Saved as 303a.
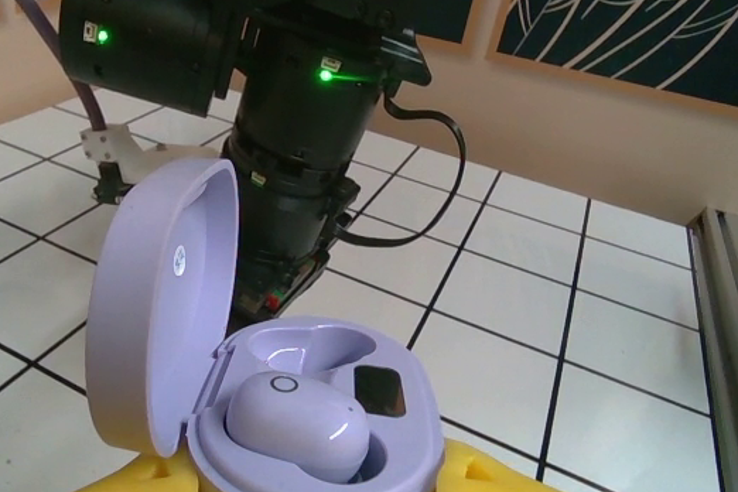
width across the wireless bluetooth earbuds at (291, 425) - 1.3 cm
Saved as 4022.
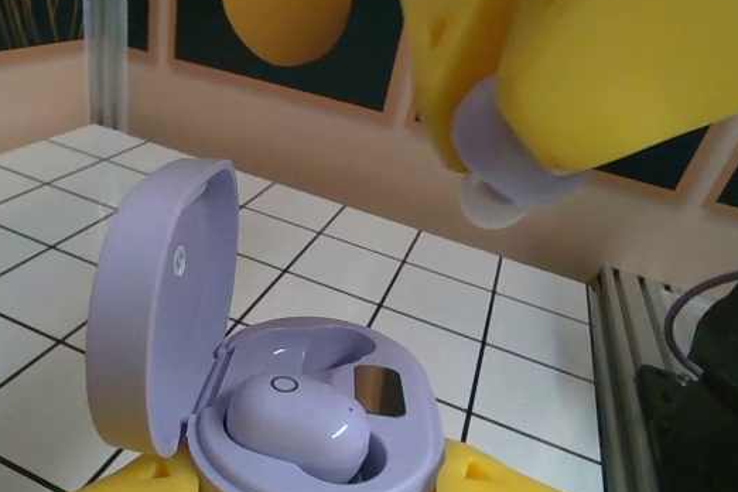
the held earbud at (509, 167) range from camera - 7.4 cm
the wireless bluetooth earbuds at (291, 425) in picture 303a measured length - 2.1 cm
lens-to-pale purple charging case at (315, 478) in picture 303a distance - 7.4 cm
